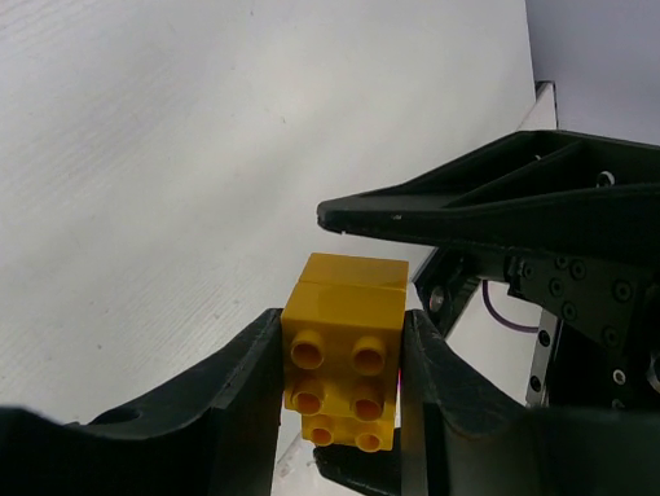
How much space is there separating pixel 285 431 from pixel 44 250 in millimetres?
239

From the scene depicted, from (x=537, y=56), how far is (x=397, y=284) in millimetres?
648

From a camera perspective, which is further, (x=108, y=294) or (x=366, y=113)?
(x=366, y=113)

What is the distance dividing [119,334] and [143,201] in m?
0.076

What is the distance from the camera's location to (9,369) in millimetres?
246

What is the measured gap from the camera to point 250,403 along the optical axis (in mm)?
98

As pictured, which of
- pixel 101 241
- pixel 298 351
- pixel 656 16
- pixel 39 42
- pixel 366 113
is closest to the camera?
pixel 298 351

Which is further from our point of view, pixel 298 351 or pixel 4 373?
pixel 4 373

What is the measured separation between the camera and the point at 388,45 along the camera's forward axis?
0.418m

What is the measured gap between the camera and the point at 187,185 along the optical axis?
0.302 m

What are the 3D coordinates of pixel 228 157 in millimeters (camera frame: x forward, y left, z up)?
(320, 63, 56)

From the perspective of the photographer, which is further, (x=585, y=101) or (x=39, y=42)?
(x=585, y=101)

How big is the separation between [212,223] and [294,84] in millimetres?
112

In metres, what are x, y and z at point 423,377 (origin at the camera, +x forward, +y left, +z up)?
(0.093, -0.018, -0.024)

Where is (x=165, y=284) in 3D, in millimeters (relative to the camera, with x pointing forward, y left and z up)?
(302, 97, -22)

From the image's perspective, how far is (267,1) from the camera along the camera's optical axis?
32.0 centimetres

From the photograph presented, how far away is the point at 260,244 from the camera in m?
0.353

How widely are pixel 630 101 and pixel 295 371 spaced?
0.684m

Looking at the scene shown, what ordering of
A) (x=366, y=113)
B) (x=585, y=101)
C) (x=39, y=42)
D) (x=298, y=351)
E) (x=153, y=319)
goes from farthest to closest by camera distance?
(x=585, y=101) → (x=366, y=113) → (x=153, y=319) → (x=39, y=42) → (x=298, y=351)

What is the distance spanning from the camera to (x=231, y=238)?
0.333 m

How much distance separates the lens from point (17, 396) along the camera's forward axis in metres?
0.251

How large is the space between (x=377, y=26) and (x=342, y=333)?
0.335 meters

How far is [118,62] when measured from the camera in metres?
0.260
